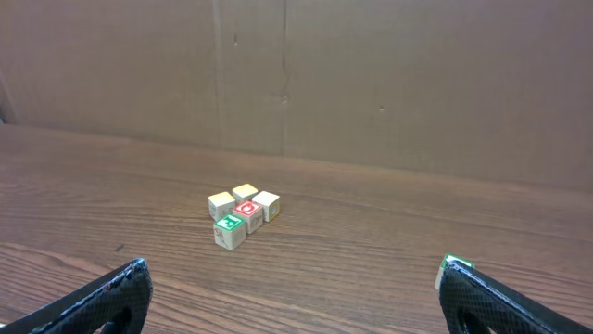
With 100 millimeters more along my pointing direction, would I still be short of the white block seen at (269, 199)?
Yes.

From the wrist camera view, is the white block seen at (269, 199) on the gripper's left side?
Yes.

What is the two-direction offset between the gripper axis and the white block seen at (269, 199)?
Left by 38 millimeters, down by 153 millimeters.

